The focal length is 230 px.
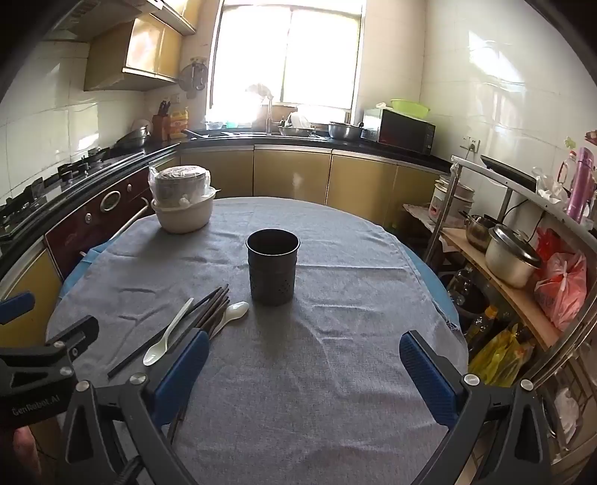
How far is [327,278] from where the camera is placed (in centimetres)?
44.2

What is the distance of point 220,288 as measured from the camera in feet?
1.26

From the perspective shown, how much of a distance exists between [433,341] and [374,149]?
117.6 cm

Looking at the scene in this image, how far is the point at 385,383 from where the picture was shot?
264mm

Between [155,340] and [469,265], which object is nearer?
[155,340]

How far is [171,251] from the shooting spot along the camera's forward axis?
465 millimetres

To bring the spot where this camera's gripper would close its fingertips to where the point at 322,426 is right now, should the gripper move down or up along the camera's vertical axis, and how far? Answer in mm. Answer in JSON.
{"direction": "down", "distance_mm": 152}

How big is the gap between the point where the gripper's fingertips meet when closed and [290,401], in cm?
17.2

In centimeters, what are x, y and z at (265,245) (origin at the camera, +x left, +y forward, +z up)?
(6.0, 37.3, 2.8)

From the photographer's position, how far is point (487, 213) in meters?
0.94

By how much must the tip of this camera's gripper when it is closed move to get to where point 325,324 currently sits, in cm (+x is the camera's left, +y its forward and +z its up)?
(-3.5, 21.8, -5.9)

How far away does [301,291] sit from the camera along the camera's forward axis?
1.325ft

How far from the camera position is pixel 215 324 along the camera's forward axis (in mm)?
322

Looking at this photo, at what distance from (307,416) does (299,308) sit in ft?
0.59

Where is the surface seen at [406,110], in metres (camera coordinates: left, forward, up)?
(-0.723, 1.209, 1.060)

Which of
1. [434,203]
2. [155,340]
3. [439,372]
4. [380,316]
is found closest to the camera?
[439,372]

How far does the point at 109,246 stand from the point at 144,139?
44.57 inches

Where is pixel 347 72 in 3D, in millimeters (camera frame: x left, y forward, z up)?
(-352, 1322, 1506)

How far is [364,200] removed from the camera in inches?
52.25

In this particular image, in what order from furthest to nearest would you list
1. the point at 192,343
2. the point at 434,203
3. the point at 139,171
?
the point at 434,203 → the point at 139,171 → the point at 192,343

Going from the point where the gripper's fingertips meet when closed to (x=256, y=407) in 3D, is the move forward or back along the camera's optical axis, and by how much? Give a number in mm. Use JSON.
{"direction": "forward", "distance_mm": 100}

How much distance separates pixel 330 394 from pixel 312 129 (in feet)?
4.78

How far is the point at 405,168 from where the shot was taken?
4.003ft

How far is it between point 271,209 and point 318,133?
1.15 metres

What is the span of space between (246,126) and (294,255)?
63.52 inches

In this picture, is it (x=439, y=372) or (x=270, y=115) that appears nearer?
(x=439, y=372)

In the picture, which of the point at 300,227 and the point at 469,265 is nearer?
the point at 300,227
